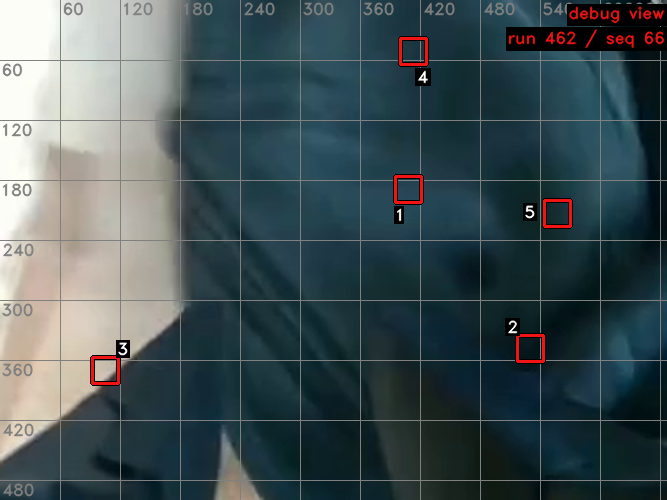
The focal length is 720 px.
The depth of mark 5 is 157 millimeters.
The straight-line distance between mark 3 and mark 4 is 98 millimeters.
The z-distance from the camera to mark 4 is 162 millimeters.
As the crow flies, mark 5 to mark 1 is 31 millimeters.
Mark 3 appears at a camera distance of 153 millimeters.
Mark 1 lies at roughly 156 millimeters from the camera.
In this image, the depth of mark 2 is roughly 153 millimeters.
